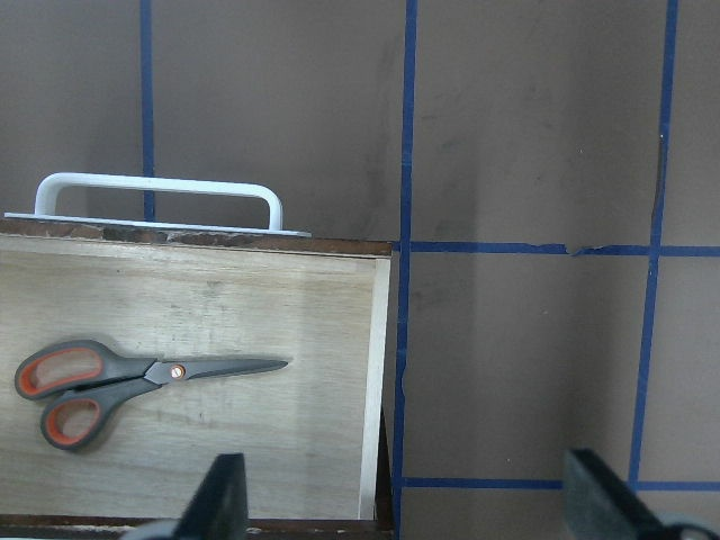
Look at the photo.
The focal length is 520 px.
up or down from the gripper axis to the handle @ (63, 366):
down
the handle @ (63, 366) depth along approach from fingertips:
22.7 cm
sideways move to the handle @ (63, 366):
left 23.6 cm
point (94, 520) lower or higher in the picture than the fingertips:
lower
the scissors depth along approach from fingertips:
22.2 cm
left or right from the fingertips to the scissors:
left
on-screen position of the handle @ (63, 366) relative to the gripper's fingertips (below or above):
above
